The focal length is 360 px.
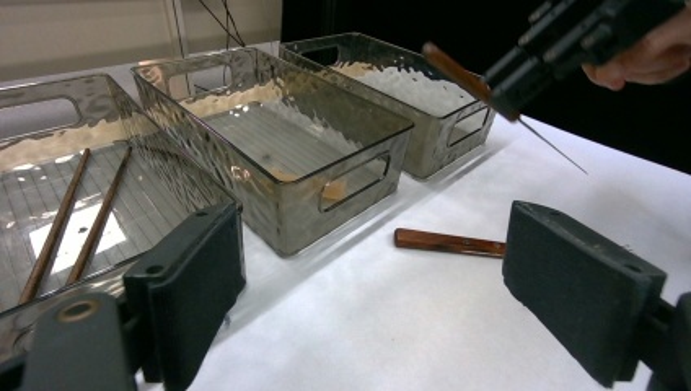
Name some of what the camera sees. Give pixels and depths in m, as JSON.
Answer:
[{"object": "knife", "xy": [468, 77], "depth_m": 0.256}]

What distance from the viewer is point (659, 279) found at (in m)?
0.06

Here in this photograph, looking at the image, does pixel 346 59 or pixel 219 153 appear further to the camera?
pixel 346 59

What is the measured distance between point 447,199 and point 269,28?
4.566ft

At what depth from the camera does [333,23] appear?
1233 mm

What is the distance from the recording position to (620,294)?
0.06 metres

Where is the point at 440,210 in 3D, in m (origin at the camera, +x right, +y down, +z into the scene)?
(0.094, 0.015, 0.349)

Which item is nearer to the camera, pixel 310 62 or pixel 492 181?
pixel 492 181

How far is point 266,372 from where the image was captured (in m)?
0.21

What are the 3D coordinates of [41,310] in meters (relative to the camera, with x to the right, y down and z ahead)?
(-0.132, 0.050, 0.153)

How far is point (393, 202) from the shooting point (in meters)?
0.35

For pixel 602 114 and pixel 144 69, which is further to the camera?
pixel 602 114

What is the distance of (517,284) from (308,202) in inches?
7.30

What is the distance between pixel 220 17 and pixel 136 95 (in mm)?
1039

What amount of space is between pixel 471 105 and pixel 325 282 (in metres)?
0.24

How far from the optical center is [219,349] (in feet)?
0.73

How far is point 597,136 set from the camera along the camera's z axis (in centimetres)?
82.4

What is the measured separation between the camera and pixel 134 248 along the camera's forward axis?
0.900ft
